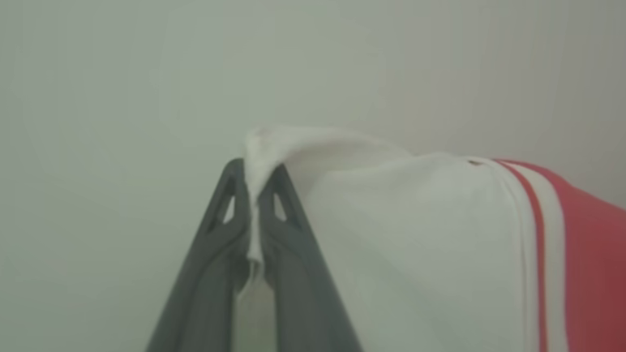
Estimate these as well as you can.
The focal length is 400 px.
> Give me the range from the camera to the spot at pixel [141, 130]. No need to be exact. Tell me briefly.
It's 25 centimetres away.
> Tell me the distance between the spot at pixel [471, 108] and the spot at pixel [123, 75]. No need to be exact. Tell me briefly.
Close to 22 centimetres.
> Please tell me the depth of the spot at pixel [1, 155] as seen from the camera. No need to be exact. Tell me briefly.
24 centimetres, roughly.
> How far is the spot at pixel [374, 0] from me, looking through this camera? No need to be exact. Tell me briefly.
Approximately 24 centimetres.
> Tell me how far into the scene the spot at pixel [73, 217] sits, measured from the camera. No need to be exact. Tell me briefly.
Somewhere near 26 centimetres.
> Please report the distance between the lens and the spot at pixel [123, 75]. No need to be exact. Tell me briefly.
25 centimetres or so.
